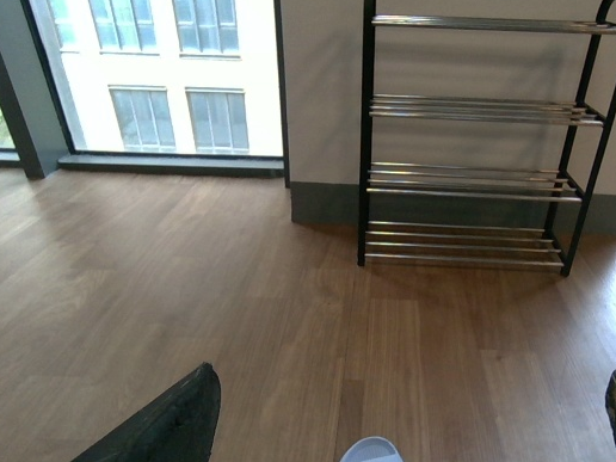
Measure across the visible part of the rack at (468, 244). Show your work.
Real size ≈ 51.0 cm
Edge pixels: (362, 124), (610, 131)
Size in the image = √((610 - 362)² + (131 - 124)²) = 248 px
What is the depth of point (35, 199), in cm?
142.3
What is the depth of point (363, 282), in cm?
106.6
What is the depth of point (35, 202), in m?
1.415
